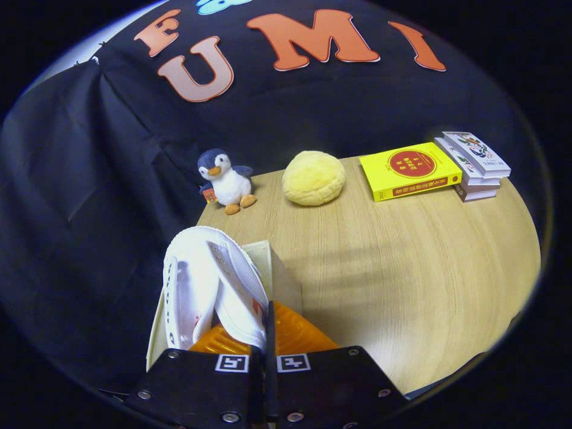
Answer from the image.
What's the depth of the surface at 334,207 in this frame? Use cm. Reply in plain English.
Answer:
Depth: 49.7 centimeters.
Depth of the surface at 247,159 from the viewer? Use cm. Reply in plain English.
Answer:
The surface at 247,159 sits about 78.4 centimeters away.
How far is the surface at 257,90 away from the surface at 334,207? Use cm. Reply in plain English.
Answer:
They're about 50.9 centimeters apart.
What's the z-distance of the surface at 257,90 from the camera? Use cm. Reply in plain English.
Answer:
About 54.2 centimeters from the camera.
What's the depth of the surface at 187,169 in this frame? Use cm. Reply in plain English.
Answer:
It's roughly 87.0 centimeters from the lens.
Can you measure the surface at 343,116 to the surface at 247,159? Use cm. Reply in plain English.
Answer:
Roughly 43.2 centimeters.
